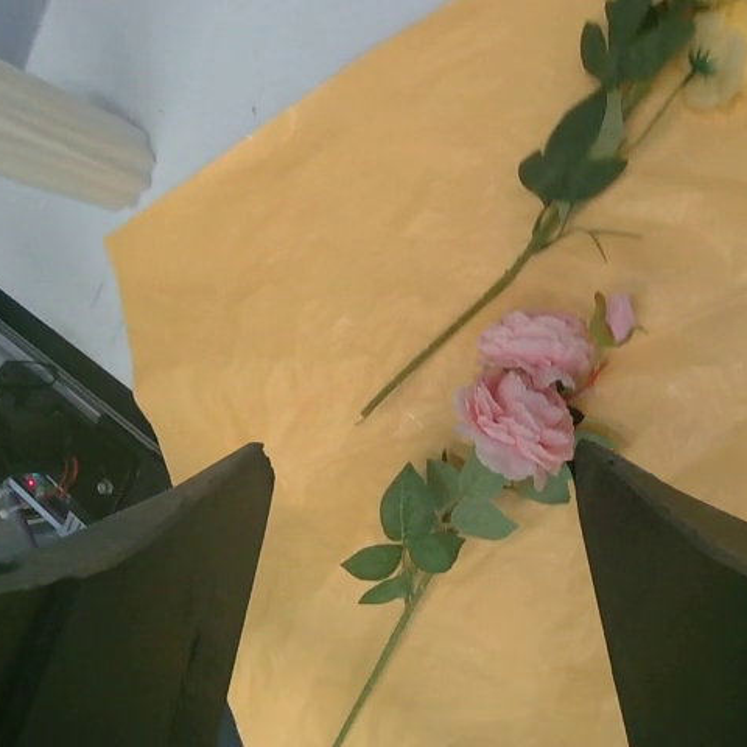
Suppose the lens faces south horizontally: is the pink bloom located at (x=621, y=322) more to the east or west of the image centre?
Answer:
west
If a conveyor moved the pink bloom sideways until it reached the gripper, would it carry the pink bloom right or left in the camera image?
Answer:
left
